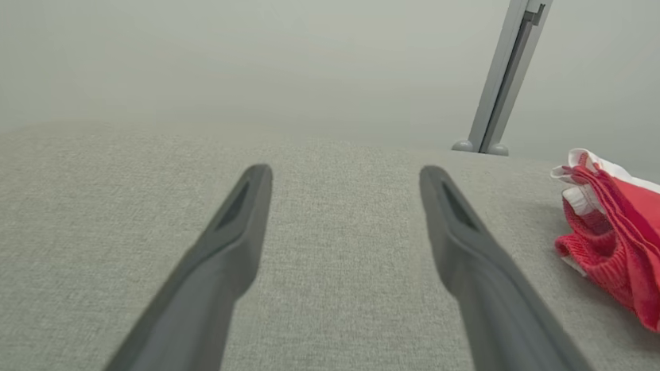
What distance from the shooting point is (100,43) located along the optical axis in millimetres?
686

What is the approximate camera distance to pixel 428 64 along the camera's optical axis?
0.663 meters

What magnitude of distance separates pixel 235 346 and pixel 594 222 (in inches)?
10.35

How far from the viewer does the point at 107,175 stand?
1.138ft

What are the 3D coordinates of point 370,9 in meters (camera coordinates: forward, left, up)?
(0.617, -0.068, 0.292)

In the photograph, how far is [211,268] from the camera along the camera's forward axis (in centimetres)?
7.5

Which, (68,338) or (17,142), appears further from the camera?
(17,142)

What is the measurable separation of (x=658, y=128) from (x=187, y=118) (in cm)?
91.9

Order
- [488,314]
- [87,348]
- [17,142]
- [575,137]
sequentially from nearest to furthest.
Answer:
[488,314] → [87,348] → [17,142] → [575,137]

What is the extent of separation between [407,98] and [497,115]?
182mm

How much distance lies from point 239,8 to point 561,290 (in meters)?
0.607

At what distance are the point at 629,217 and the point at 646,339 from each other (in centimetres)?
7.6

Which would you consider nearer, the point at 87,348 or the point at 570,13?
the point at 87,348

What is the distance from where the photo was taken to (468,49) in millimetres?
642

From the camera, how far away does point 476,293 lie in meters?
0.072

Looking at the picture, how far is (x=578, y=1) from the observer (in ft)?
1.920

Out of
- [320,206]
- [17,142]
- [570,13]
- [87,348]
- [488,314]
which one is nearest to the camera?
[488,314]

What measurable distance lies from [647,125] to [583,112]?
0.139 m

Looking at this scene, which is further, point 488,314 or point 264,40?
point 264,40

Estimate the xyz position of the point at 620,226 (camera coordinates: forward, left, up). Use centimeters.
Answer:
(24.1, -19.0, -2.8)

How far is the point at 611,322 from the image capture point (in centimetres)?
24.0

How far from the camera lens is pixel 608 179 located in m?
0.266

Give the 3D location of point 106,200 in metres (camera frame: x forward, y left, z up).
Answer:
(0.317, 0.173, -0.011)
